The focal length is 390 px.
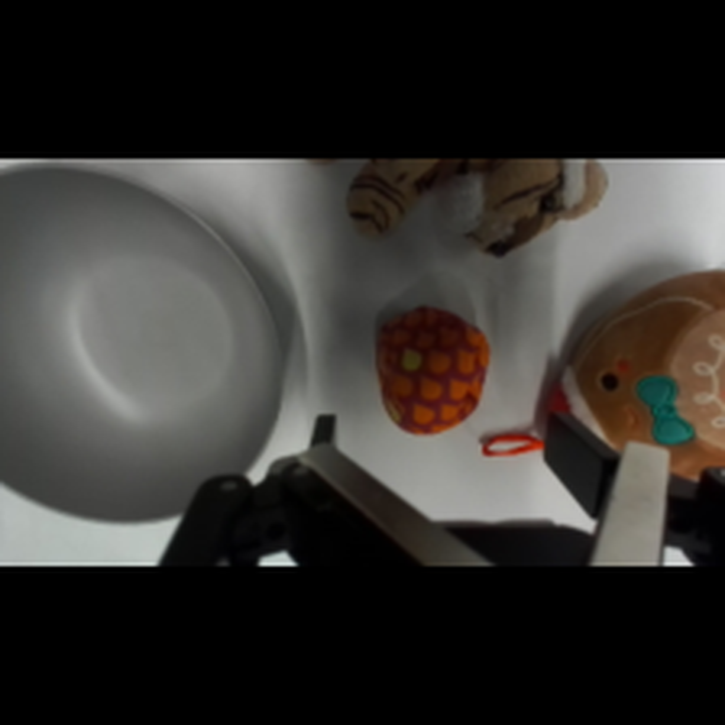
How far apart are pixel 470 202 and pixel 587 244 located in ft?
0.31

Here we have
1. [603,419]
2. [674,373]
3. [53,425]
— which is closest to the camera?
[674,373]

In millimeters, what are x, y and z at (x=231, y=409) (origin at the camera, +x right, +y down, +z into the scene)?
(-85, 27, 250)

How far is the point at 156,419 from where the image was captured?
0.840ft

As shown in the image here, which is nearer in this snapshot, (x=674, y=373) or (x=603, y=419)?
(x=674, y=373)

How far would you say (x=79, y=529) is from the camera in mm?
287

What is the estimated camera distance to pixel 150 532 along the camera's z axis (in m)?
0.29

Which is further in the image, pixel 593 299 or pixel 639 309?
pixel 593 299

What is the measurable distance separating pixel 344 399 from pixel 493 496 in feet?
0.43

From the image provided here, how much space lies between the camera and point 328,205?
22.0cm

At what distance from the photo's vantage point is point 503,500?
0.28 metres

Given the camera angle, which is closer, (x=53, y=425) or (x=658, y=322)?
(x=658, y=322)

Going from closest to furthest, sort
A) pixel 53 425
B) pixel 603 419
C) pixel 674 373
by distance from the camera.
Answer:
1. pixel 674 373
2. pixel 603 419
3. pixel 53 425

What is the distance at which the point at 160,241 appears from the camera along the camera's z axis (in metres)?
0.22

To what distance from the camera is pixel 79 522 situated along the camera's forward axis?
0.936 ft

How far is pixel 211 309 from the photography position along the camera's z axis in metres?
0.24

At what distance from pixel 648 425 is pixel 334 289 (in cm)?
18.0

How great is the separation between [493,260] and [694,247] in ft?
0.38

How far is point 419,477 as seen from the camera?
0.28 meters

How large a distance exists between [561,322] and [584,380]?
43 millimetres

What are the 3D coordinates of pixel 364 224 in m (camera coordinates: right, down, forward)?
(0.000, -0.072, 0.197)

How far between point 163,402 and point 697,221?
1.111 feet

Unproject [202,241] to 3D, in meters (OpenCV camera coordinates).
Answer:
(-0.088, -0.069, 0.212)
